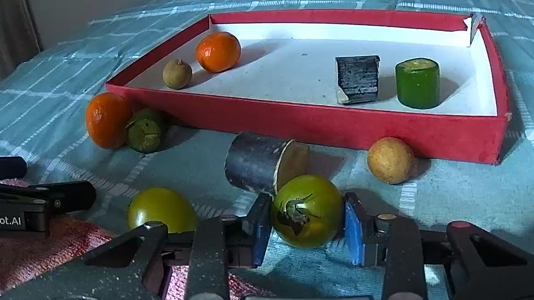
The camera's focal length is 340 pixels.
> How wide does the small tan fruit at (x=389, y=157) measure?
around 25 mm
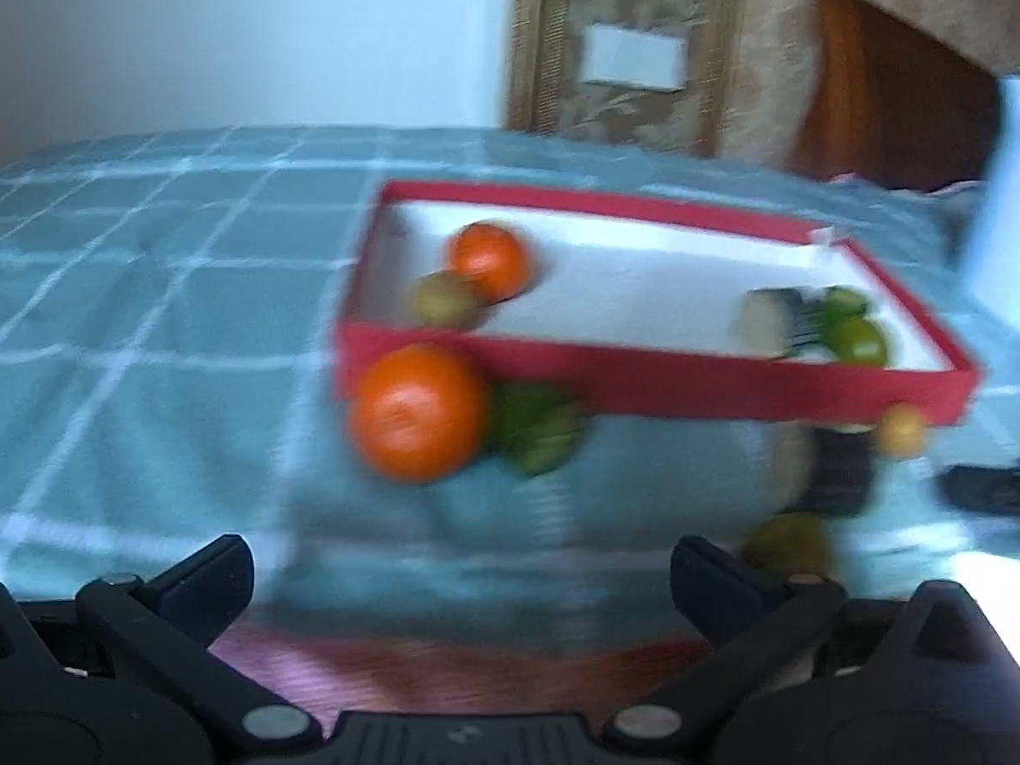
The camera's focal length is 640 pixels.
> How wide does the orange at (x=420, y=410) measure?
around 41 mm
